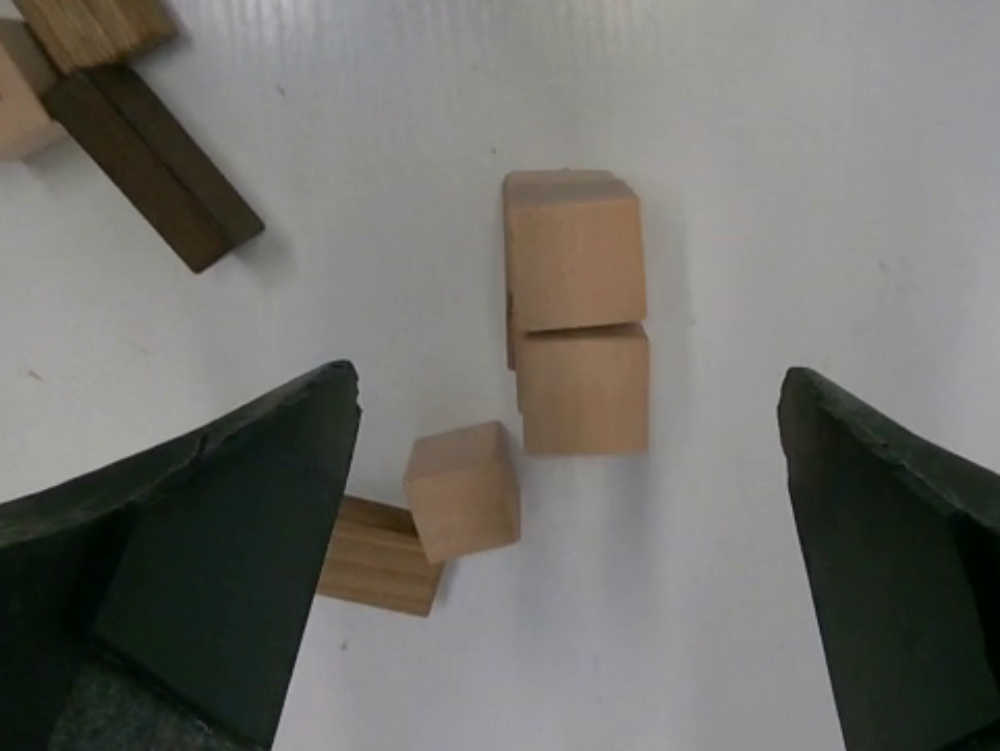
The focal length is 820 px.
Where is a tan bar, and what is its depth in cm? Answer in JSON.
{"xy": [376, 559], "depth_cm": 26.5}
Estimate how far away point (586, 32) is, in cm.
24.4
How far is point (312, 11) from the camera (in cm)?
23.6
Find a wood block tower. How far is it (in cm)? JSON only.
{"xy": [579, 266], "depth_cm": 18.5}
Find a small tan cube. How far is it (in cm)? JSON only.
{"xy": [465, 492], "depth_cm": 24.6}
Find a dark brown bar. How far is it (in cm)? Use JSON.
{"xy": [150, 167], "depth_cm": 21.6}
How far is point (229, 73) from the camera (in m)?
0.24
